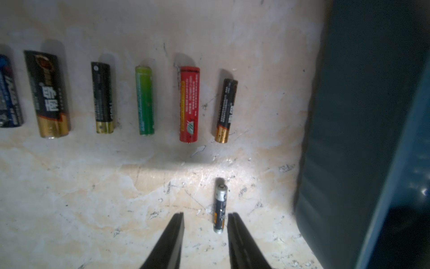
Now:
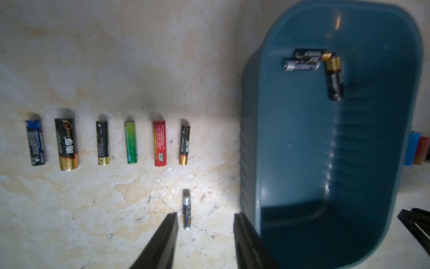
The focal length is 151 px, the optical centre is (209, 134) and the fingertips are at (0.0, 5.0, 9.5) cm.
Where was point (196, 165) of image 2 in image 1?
[239, 145]
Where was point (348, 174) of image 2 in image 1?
out of view
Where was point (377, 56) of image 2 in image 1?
out of view
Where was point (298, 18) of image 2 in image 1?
out of view
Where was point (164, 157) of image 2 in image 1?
[194, 129]
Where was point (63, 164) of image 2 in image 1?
[43, 128]
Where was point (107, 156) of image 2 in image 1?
[109, 120]
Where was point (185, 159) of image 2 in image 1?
[226, 134]
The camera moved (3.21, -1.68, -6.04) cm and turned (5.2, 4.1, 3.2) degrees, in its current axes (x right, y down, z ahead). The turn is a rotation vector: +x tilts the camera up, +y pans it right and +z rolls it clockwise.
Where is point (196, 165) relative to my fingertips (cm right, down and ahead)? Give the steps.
In image 1: (239, 145)
Lens distortion: small
With the camera's turn undone = (239, 145) rotated by (-5.2, -4.1, -3.2) degrees = (229, 157)
Parallax in x = 229 - 196 = 33 px
Pixels from centre = 229 - 209 = 20 px
Depth = (focal length × move right - pixels from centre × move ahead) / parallax = (151 × 3.21 - 20 × (-6.04)) / 33 = (484.71 - (-120.8)) / 33 = 605.51 / 33 = 18.3 cm
Right of the camera ≈ -1.6 cm
Down from the camera ≈ 3.5 cm
Offset = (right, down, depth) - fingertips = (-1.6, 3.5, 18.3) - (0.0, 5.0, 9.5) = (-1.6, -1.5, 8.8) cm
Would closing now pinch that exact spot? no
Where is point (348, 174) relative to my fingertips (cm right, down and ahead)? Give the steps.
In image 1: out of view, so can't triangulate
Depth by eye ≈ 19.5 cm
Right of the camera ≈ 18.1 cm
Down from the camera ≈ 4.8 cm
Offset = (right, down, depth) - fingertips = (18.1, 4.8, 19.5) - (0.0, 5.0, 9.5) = (18.1, -0.2, 10.0) cm
Would closing now pinch that exact spot? no
